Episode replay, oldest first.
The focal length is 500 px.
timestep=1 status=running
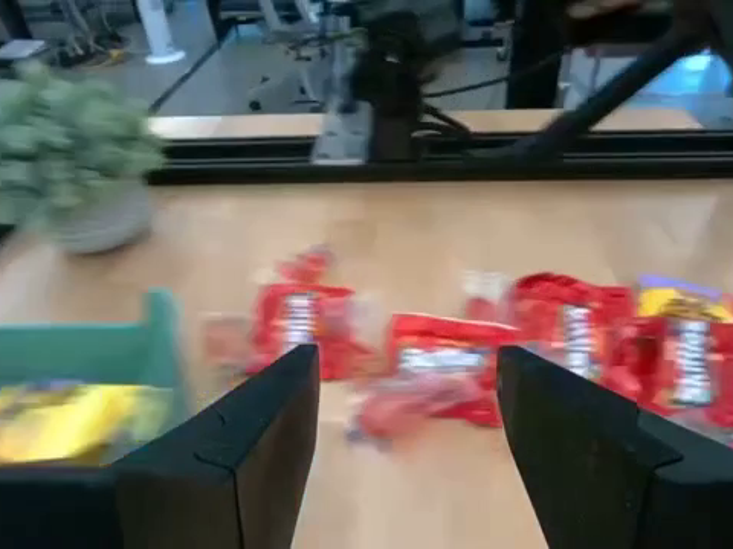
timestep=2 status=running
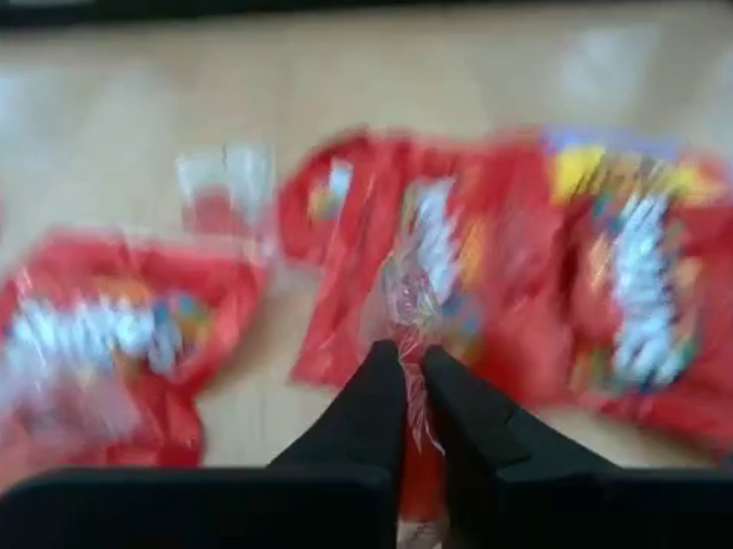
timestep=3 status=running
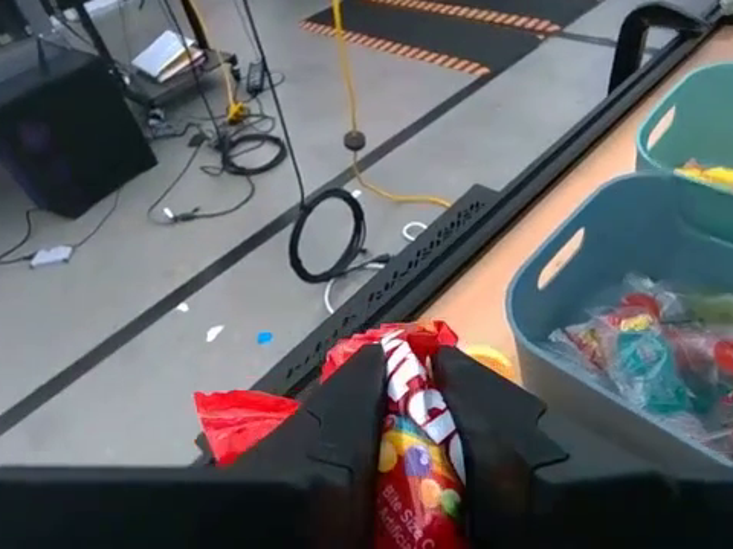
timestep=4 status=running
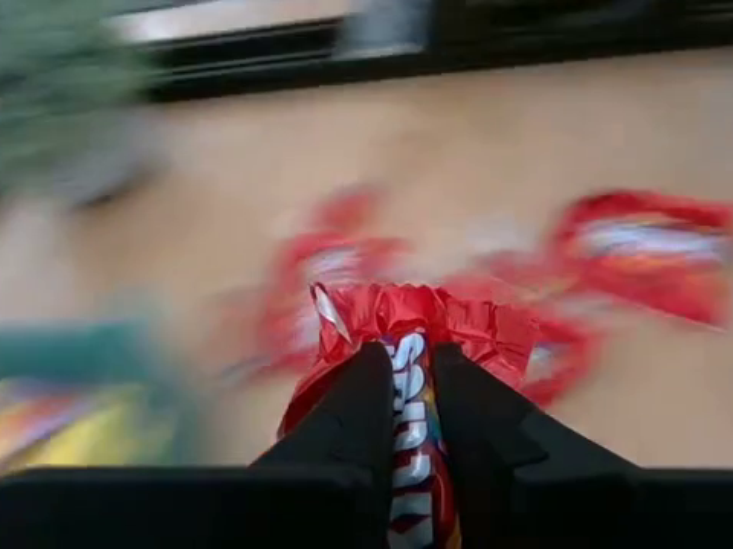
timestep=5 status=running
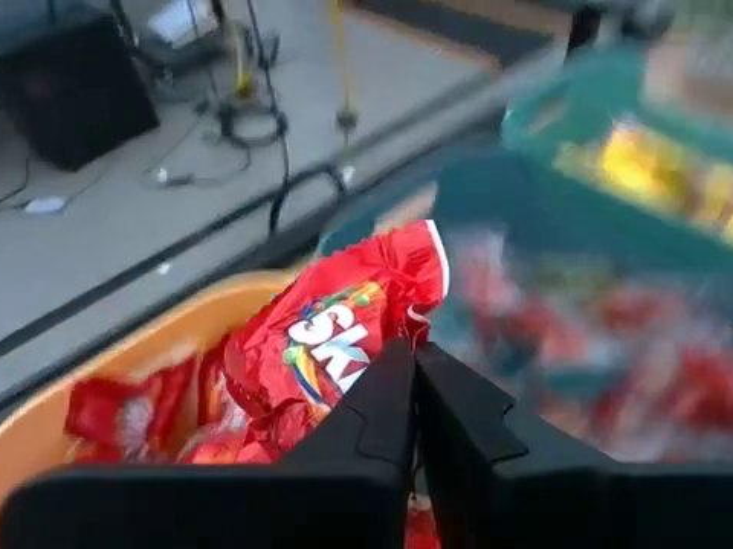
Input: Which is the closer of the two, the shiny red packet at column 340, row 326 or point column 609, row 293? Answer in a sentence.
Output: Of the shiny red packet at column 340, row 326 and point column 609, row 293, the camera is closer to the shiny red packet at column 340, row 326.
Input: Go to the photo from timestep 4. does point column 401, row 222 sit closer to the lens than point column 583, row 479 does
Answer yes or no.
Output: No
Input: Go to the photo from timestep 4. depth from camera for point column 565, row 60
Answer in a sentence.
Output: The depth of point column 565, row 60 is 36.2 cm.
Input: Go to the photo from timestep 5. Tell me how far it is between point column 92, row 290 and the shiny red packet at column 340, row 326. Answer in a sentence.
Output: The distance from point column 92, row 290 to the shiny red packet at column 340, row 326 is 168.1 cm.
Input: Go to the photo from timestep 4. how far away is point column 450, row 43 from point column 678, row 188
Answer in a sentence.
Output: The Euclidean distance from point column 678, row 188 to point column 450, row 43 measures 19.3 cm.
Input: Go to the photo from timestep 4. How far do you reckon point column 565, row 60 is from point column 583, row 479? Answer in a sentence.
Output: A string stretched from point column 565, row 60 to point column 583, row 479 would measure 38.7 cm.
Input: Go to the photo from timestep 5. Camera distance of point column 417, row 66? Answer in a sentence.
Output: The depth of point column 417, row 66 is 235.5 cm.
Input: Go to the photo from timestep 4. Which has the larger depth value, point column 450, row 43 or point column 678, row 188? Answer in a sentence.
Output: Checking point column 450, row 43 against point column 678, row 188, the farther from the camera turns out to be point column 450, row 43.
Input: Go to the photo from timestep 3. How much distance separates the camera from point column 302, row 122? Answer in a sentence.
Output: From the lens, point column 302, row 122 is about 224.9 cm away.
